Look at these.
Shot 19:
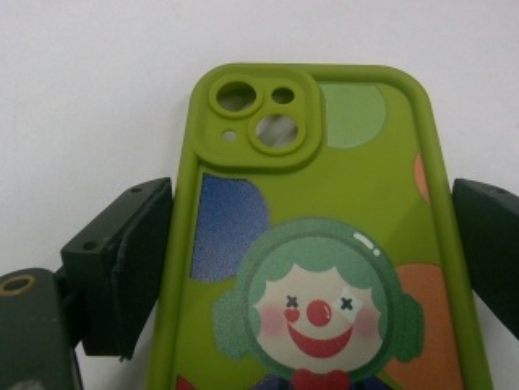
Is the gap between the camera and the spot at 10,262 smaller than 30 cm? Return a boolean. true
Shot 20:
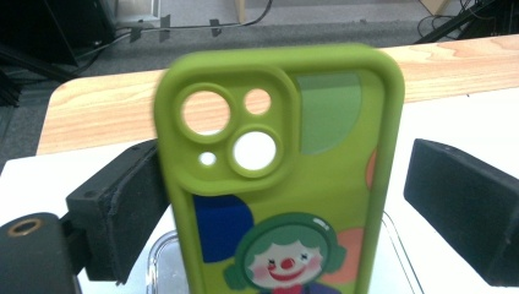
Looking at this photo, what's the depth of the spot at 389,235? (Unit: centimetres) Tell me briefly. Close to 18.6 cm.
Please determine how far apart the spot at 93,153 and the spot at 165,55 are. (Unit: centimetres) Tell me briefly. Somewhere around 122.4 cm.
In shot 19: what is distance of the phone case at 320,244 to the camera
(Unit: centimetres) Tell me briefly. Depth: 8.1 cm.
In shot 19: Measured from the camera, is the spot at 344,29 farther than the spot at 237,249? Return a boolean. true
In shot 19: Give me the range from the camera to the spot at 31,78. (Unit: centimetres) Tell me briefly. About 13.8 cm.
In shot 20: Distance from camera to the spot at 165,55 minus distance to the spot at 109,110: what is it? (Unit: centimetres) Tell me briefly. Around 104.4 cm, I think.
